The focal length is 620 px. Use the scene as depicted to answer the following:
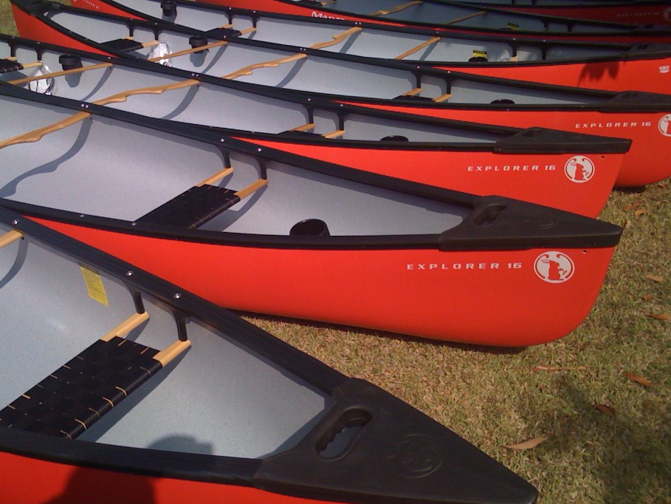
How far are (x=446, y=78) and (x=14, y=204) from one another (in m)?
4.01

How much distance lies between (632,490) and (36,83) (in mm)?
6642

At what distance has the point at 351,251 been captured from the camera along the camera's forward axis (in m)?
3.53

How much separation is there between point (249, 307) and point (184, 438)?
115 centimetres

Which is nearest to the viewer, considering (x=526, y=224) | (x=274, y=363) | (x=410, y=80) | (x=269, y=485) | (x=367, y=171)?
(x=269, y=485)

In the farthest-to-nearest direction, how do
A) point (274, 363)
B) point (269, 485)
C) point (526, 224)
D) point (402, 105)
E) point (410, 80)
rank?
point (410, 80)
point (402, 105)
point (526, 224)
point (274, 363)
point (269, 485)

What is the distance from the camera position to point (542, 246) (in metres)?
3.30

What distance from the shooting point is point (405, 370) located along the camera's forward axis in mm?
3735

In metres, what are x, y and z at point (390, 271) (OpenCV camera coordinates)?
(0.32, 0.11, 3.54)

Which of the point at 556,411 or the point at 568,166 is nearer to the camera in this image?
the point at 556,411

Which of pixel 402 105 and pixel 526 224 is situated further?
pixel 402 105

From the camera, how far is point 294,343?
13.1 ft

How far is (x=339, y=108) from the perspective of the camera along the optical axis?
5.19 meters

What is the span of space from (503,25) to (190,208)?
19.9 feet

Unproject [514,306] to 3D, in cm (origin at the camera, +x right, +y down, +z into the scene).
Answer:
(102, 31, 353)

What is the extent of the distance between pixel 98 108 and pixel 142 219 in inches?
58.1

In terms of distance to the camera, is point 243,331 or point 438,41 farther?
point 438,41

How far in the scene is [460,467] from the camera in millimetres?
2084

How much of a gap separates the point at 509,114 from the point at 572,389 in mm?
2542

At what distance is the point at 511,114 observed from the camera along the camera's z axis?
17.1ft

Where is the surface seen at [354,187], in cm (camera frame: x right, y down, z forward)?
(13, -44, 416)

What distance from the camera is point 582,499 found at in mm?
2975

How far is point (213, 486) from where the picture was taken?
214cm
